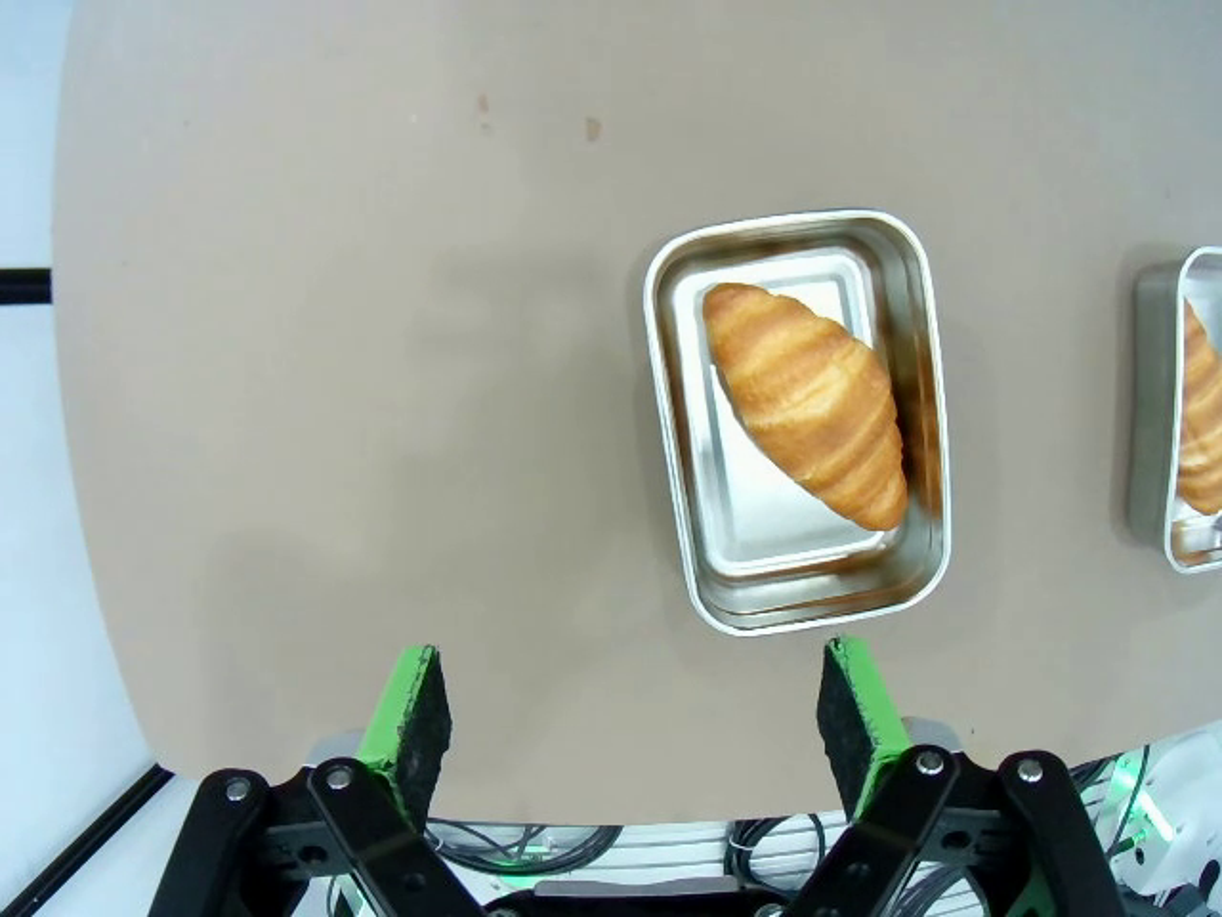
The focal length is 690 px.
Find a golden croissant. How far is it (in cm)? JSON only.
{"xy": [808, 390], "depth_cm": 29.2}
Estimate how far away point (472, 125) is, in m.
0.321
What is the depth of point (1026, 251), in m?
0.317
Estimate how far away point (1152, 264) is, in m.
0.312
